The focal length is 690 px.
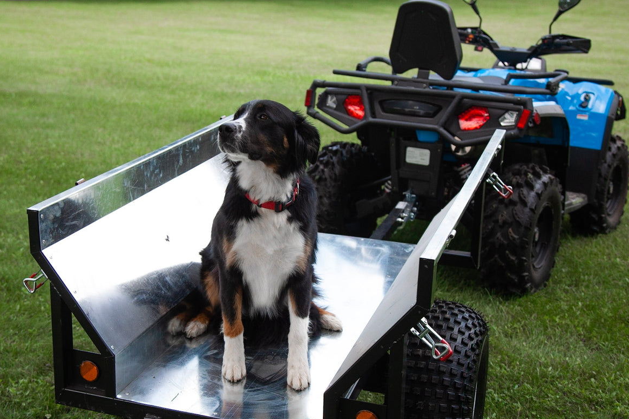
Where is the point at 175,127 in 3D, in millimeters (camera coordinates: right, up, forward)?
(-1708, 1006, 8431)

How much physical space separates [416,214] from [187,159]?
179cm

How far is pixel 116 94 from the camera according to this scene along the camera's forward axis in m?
10.3

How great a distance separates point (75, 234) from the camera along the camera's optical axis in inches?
97.8

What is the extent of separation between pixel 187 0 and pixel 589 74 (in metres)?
18.6

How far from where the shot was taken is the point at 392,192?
4558 millimetres

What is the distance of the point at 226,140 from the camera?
262 centimetres

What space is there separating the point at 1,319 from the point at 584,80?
15.0 ft

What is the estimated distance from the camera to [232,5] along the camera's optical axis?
2662 centimetres

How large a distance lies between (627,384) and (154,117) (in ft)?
22.6

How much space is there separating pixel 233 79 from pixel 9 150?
17.0 ft

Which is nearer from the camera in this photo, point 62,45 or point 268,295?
point 268,295

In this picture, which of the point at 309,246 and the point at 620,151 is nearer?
the point at 309,246

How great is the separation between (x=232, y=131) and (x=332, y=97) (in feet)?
6.55

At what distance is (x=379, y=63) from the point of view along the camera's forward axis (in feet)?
47.8

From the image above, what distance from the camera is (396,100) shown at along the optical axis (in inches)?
169

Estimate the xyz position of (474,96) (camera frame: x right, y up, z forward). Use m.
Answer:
(0.92, 0.65, 3.97)

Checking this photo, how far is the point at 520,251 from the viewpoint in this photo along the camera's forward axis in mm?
4125

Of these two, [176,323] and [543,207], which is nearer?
[176,323]

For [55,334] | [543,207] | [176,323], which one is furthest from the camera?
[543,207]

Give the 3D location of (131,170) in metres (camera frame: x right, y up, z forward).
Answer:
(-0.78, 0.17, 2.91)

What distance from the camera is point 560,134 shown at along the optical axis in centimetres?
494

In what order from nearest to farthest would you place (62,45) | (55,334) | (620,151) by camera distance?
(55,334), (620,151), (62,45)
